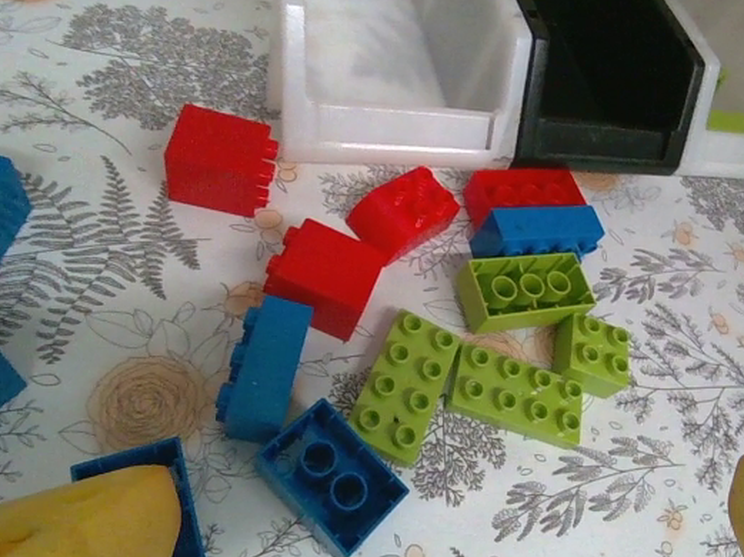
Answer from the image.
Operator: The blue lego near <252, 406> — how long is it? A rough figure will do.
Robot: around 5 centimeters
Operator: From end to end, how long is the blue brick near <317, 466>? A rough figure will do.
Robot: around 5 centimeters
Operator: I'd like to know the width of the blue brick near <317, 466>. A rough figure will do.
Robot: around 3 centimeters
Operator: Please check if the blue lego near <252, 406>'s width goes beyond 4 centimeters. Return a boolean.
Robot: false
